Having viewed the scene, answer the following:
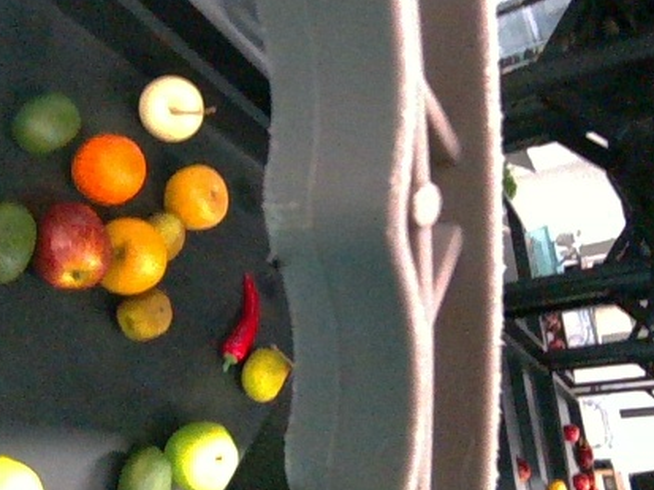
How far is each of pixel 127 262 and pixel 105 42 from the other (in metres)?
0.302

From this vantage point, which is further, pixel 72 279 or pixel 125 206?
pixel 125 206

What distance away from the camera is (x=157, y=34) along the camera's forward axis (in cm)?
76.2

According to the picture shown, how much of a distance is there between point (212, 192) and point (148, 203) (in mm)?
82

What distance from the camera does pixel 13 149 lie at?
0.603m

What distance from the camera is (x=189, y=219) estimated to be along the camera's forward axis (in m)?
0.782

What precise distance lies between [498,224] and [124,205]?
0.717 meters

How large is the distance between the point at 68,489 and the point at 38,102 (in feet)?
1.239

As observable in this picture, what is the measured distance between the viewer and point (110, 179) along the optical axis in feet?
2.126

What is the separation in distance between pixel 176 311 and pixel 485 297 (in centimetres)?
74.4

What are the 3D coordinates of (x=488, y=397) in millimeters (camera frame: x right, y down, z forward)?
(17, 16, 68)

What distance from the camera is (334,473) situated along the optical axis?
62mm

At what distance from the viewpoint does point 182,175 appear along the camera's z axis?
31.02 inches

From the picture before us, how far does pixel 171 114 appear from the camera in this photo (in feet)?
2.551

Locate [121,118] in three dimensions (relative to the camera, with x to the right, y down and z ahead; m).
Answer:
(-0.254, -0.157, 0.763)

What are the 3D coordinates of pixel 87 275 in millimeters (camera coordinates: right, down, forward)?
(-230, 29, 590)

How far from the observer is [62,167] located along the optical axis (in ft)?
2.164

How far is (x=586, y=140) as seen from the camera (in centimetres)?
103.8

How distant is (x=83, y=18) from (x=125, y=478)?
517 millimetres
